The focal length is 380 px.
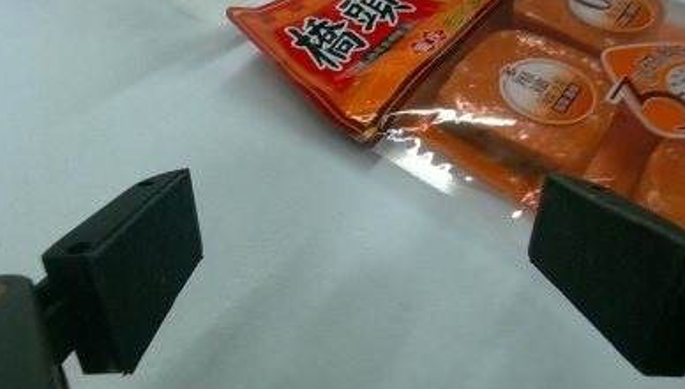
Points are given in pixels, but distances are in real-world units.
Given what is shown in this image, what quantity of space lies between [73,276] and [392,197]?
0.360 ft

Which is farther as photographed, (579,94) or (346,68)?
(346,68)

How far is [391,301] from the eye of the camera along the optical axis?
12.8 centimetres

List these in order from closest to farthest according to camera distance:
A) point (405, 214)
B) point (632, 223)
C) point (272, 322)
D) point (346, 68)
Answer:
1. point (632, 223)
2. point (272, 322)
3. point (405, 214)
4. point (346, 68)

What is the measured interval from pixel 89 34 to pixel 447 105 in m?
0.19

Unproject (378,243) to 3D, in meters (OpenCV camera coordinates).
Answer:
(0.013, 0.018, 0.139)

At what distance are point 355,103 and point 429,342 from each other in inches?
3.73

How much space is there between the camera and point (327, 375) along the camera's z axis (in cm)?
11.6

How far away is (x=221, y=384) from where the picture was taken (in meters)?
0.11

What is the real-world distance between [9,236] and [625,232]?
0.620 feet

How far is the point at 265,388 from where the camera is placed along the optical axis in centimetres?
11.4

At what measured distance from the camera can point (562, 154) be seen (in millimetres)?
137

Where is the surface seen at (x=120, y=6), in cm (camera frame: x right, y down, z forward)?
(-12.7, -10.7, 21.7)

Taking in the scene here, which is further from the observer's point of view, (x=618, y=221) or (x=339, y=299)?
(x=339, y=299)

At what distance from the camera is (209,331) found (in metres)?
0.12

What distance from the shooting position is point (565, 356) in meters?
0.12

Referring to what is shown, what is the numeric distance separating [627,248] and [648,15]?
15.6 centimetres

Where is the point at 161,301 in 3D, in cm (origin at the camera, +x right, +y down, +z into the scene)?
(-3.8, 2.2, 7.9)

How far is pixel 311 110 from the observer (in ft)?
0.57

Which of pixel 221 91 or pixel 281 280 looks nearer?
pixel 281 280

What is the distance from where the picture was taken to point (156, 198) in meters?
0.08

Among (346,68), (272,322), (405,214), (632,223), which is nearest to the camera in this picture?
(632,223)

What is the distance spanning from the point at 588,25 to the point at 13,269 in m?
0.25
